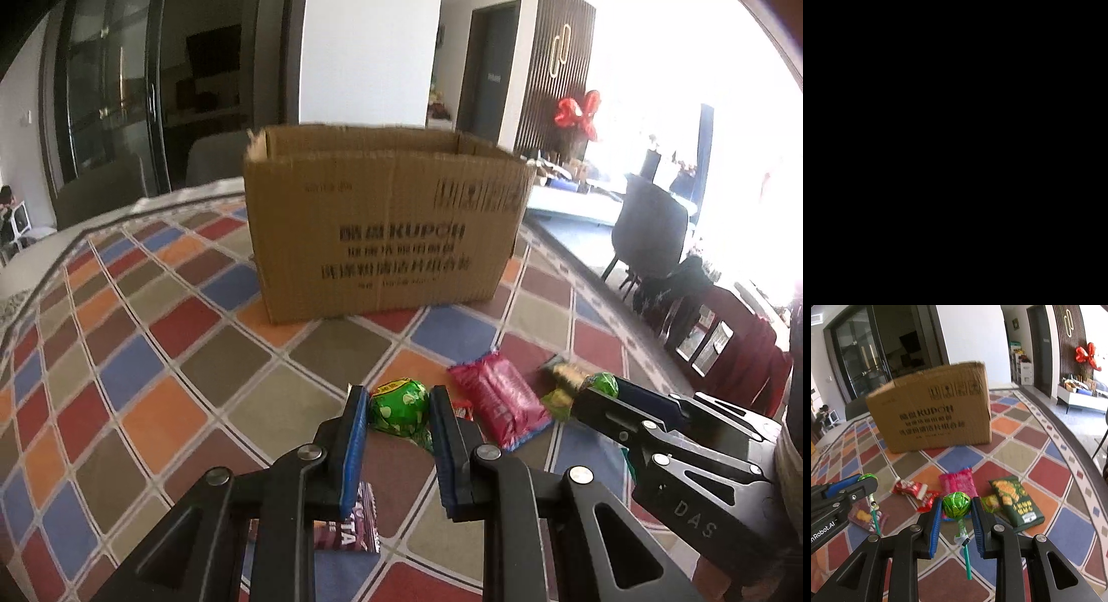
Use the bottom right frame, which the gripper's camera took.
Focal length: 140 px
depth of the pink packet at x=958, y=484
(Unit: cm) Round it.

20 centimeters

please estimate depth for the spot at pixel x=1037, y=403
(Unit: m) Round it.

0.41 meters

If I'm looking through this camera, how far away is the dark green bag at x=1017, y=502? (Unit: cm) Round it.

16 centimeters

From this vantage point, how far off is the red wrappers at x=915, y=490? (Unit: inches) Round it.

8 inches

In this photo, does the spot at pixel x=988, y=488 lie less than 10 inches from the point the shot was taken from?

yes

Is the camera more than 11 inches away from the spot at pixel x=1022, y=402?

yes

